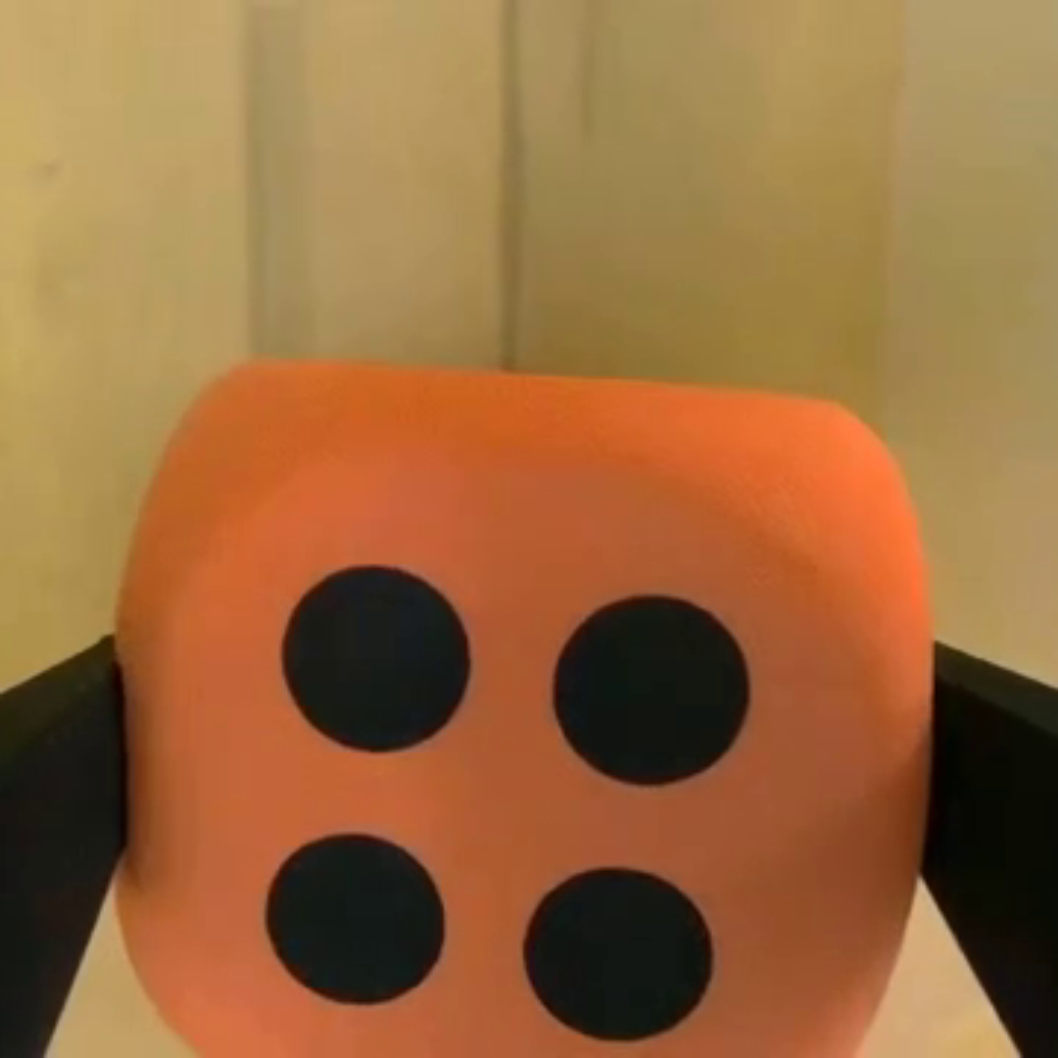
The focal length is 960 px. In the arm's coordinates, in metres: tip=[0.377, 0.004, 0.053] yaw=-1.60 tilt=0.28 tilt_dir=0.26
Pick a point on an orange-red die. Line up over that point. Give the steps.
Orange-red die: pixel (530, 612)
Going straight down, the gripper lands at: (520, 692)
Gap right in the picture ≈ 0.001 m
Gap up in the picture ≈ 0.013 m
Picture right, in the arm's axes = (cos(yaw), sin(yaw)) = (cos(-1.60), sin(-1.60)) = (-0.029, -1.000)
Picture up, in the arm's axes = (-sin(yaw), cos(yaw)) = (1.000, -0.029)
Move = gap right × picture right + gap up × picture up = 0.001 × (-0.029, -1.000) + 0.013 × (1.000, -0.029) = (0.013, -0.001) m
New position = tip + move = (0.377, 0.004) + (0.013, -0.001) = (0.390, 0.003) m
Distance to move = √(0.013² + (-0.001)²) = 0.013 m
Already lined up (within 0.02 m)? 0.013 < 0.02, so yes
